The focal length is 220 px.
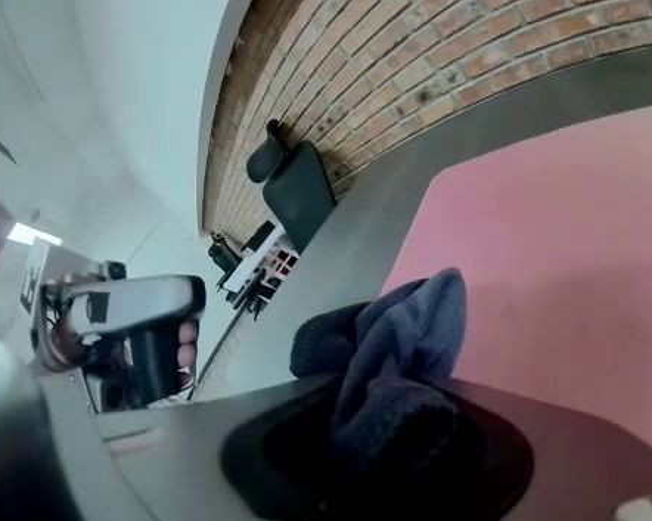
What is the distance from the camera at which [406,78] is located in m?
0.485

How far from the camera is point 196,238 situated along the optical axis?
3.862m

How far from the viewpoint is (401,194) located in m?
0.388

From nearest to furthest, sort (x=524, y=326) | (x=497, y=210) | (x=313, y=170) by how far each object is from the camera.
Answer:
(x=524, y=326), (x=497, y=210), (x=313, y=170)

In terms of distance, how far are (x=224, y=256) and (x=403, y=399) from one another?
367.1 cm

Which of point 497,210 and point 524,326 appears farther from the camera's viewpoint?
point 497,210

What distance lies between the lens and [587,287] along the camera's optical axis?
79 mm

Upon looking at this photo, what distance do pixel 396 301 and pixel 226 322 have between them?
4327 mm

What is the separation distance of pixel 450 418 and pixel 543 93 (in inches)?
20.98

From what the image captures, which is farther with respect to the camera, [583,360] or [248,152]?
[248,152]

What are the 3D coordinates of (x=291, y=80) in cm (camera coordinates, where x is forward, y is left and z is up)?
(69.9, 15.7, 64.2)

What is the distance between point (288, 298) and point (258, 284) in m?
0.784

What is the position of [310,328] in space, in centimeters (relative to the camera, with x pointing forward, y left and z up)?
(12.6, 1.0, -3.8)

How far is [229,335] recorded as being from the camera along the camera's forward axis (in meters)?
3.879

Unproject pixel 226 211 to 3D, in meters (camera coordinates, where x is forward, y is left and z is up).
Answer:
(2.308, 1.041, 0.494)

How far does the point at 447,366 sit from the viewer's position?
105mm

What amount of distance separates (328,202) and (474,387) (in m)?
0.826

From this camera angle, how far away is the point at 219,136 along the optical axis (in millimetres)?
1262

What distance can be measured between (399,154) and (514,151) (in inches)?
16.04

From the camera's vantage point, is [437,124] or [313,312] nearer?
[313,312]

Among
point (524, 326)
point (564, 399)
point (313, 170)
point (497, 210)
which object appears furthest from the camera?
point (313, 170)

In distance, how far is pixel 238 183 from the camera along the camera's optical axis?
1618 mm

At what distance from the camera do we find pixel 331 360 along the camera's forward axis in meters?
0.113
